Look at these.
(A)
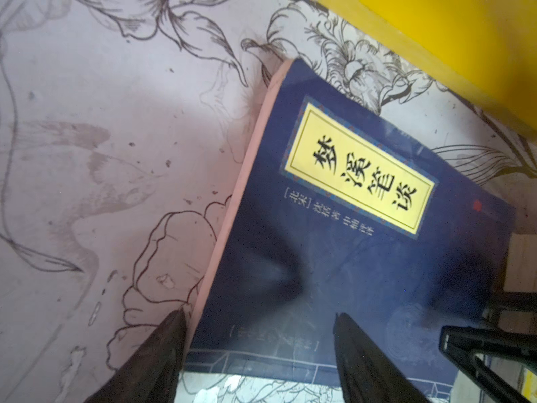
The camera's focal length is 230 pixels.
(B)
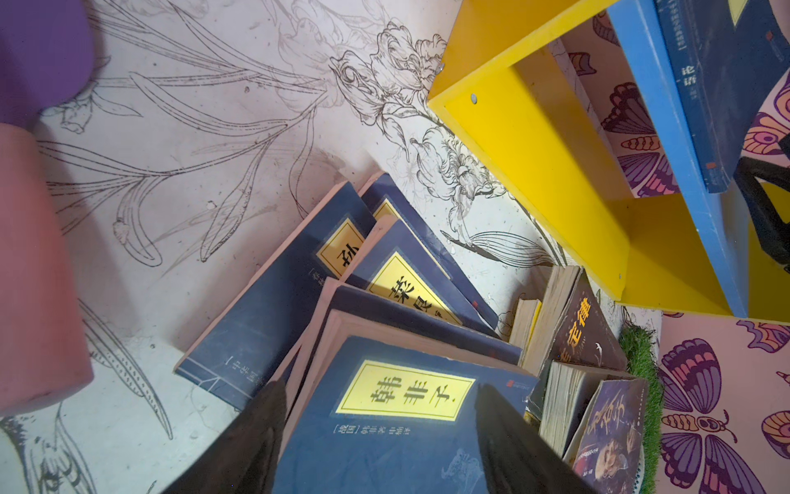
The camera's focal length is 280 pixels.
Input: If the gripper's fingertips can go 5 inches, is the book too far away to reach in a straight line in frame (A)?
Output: no
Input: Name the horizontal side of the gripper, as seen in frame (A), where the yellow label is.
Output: right
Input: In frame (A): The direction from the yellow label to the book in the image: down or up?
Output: down
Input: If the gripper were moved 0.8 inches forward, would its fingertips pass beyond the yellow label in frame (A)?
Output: no
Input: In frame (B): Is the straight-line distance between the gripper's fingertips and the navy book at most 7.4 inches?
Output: yes
